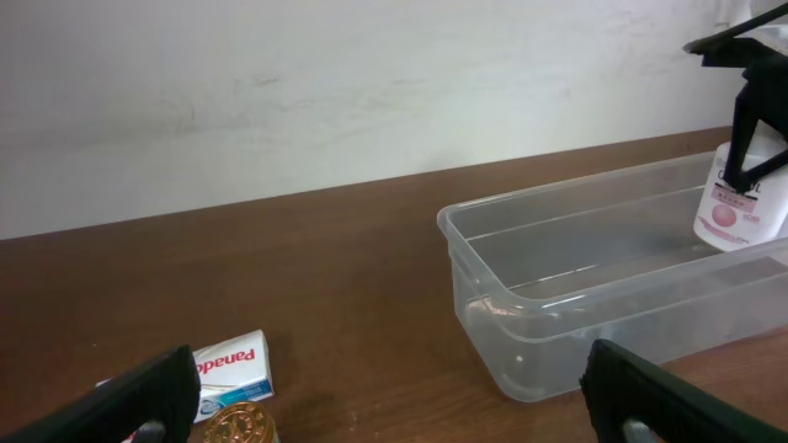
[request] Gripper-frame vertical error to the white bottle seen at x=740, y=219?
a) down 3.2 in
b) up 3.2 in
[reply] a
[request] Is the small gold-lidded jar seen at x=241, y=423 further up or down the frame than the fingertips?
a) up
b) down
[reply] b
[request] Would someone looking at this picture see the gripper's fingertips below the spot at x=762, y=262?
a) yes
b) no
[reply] a
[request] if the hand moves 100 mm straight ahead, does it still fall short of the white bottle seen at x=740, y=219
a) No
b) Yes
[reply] b
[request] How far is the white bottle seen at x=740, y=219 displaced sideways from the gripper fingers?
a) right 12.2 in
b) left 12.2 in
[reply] a
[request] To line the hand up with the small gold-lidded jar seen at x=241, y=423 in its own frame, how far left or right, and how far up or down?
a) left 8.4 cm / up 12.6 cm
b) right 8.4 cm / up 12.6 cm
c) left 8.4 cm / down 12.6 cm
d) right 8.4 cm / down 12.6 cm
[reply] c
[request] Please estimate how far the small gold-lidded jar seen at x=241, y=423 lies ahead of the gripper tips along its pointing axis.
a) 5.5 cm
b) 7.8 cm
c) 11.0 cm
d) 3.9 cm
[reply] b
